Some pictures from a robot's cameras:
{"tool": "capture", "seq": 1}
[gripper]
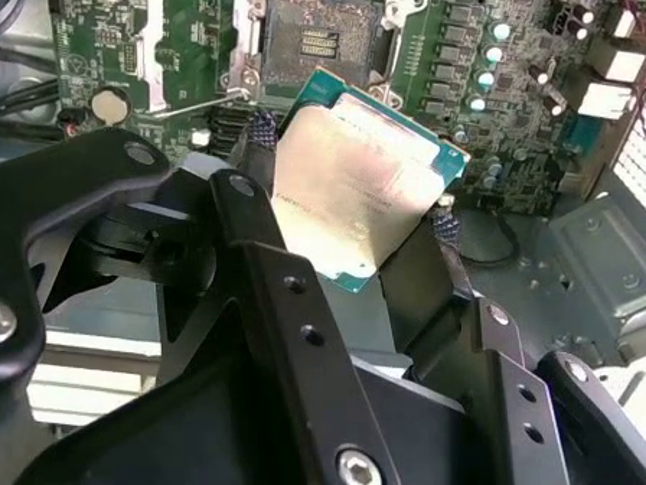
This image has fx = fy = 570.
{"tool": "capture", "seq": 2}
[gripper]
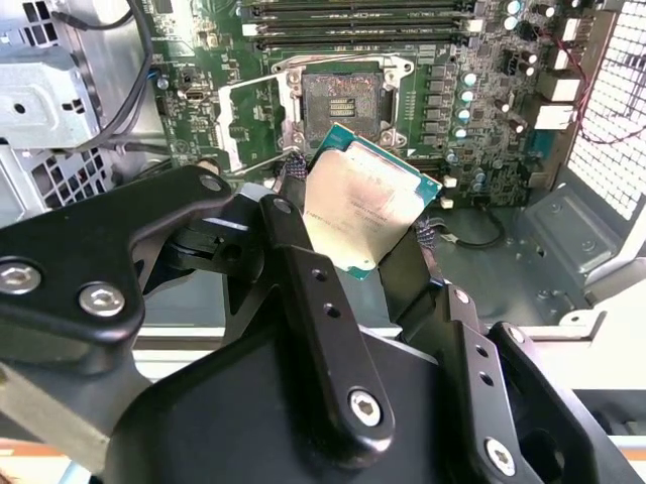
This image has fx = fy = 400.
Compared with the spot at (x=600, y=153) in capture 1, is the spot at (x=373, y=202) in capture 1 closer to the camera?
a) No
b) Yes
b)
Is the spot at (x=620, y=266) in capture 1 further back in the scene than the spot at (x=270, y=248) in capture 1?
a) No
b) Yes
b)
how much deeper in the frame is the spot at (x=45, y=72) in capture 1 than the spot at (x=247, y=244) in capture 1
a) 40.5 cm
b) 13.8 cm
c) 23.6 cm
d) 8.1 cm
c)
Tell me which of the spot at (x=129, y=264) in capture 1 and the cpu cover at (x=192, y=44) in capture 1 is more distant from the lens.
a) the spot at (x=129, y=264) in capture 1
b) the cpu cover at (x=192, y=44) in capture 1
b)
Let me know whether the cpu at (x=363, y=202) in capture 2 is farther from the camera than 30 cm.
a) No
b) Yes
a)
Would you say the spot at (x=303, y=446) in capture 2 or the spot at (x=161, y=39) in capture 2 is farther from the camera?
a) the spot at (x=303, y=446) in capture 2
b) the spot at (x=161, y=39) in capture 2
b)
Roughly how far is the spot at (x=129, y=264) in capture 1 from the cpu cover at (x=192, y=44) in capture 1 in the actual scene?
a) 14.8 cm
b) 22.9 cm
b)
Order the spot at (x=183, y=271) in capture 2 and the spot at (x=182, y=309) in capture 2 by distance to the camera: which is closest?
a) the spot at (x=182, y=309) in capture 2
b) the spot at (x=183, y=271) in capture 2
b)
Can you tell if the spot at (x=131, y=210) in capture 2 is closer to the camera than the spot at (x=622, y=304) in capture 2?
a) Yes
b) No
a)
